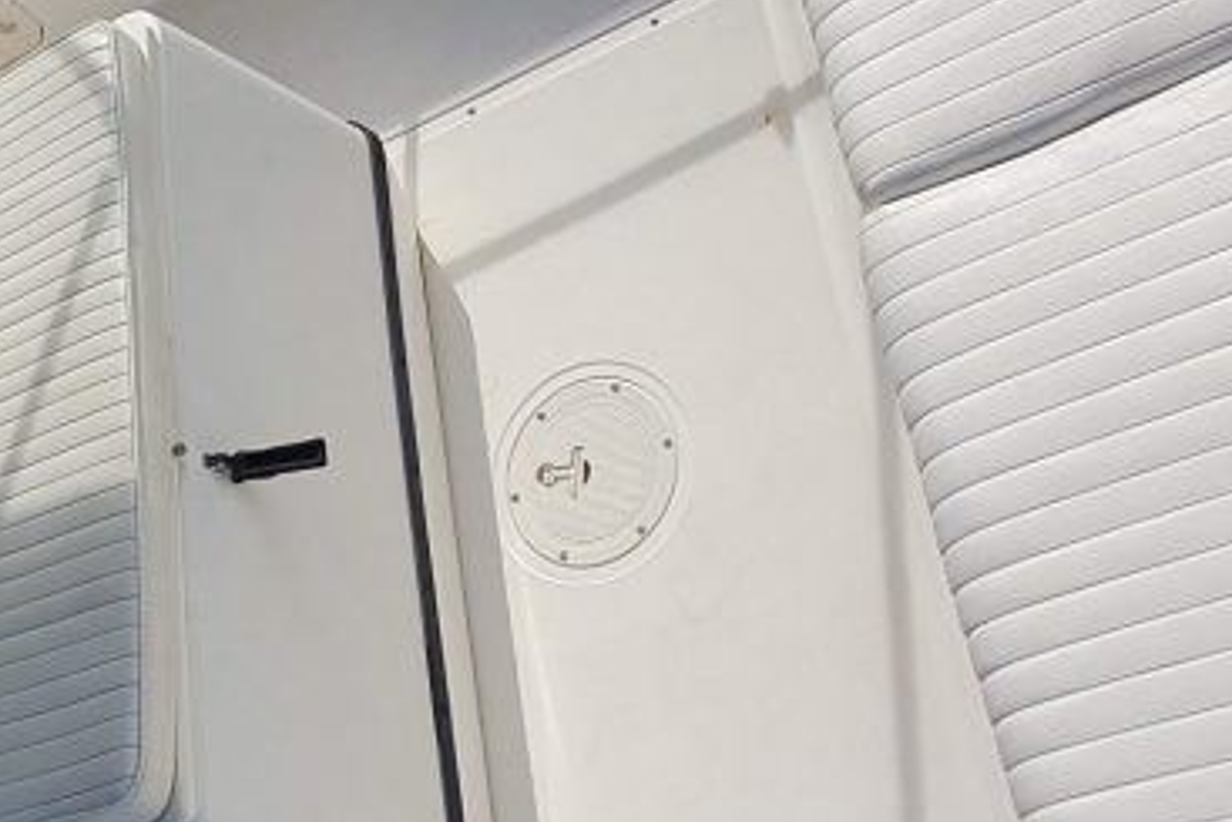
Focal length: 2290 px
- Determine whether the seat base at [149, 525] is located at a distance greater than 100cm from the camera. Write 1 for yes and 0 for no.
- 1
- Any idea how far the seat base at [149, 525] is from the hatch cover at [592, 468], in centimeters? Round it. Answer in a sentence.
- The straight-line distance between the seat base at [149, 525] and the hatch cover at [592, 468] is 53cm.
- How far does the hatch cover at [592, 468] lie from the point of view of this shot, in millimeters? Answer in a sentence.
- The camera is separated from the hatch cover at [592, 468] by 2212mm.
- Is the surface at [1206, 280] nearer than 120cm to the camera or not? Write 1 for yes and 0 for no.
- 0
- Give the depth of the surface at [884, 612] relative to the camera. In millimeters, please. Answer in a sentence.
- The distance from the camera to the surface at [884, 612] is 2012mm.
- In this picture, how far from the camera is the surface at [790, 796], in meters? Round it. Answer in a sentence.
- Measured from the camera, the surface at [790, 796] is 1.99m away.
